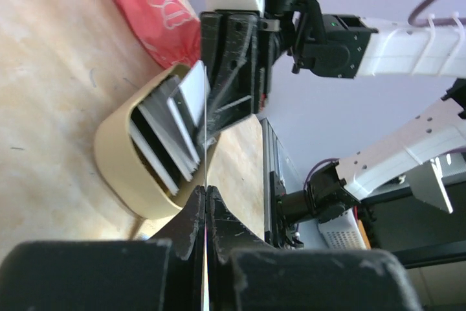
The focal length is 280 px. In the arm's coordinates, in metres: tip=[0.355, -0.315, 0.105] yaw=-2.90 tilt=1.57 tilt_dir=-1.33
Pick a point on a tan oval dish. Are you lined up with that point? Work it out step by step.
Tan oval dish: pixel (114, 155)
Spot straight below the gripper: (93, 237)
Gap right in the picture ≈ -0.018 m, ignoring height (the point only appears right of the landing spot because of the viewpoint)
Gap up in the picture ≈ 0.048 m
Picture right, in the arm's axes = (cos(yaw), sin(yaw)) = (cos(-2.90), sin(-2.90)) = (-0.971, -0.239)
Picture up, in the arm's axes = (-sin(yaw), cos(yaw)) = (0.239, -0.971)
Move = gap right × picture right + gap up × picture up = -0.018 × (-0.971, -0.239) + 0.048 × (0.239, -0.971) = (0.029, -0.042) m
Goal = tip + move = (0.355, -0.315) + (0.029, -0.042) = (0.384, -0.357) m
Length of the move = √(0.029² + (-0.042)²) = 0.051 m
Lined up (within 0.02 m)? 0.051 ≥ 0.02, so no
